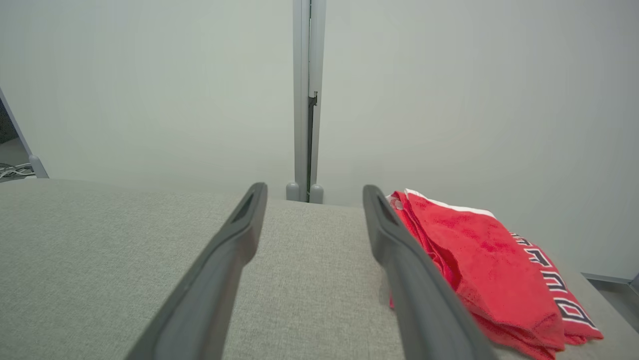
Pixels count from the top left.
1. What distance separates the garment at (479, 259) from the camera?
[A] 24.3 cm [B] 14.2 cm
[A] 24.3 cm
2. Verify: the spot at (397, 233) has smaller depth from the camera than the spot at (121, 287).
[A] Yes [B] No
[A] Yes
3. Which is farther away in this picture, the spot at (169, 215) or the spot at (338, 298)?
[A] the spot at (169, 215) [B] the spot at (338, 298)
[A] the spot at (169, 215)
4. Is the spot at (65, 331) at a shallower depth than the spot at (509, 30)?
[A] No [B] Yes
[B] Yes
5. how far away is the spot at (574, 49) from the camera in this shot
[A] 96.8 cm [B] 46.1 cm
[B] 46.1 cm
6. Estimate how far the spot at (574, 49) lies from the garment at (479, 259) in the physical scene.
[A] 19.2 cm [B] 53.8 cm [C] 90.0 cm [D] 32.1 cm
[B] 53.8 cm
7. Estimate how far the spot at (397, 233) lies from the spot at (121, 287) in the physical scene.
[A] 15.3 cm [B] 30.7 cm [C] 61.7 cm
[B] 30.7 cm
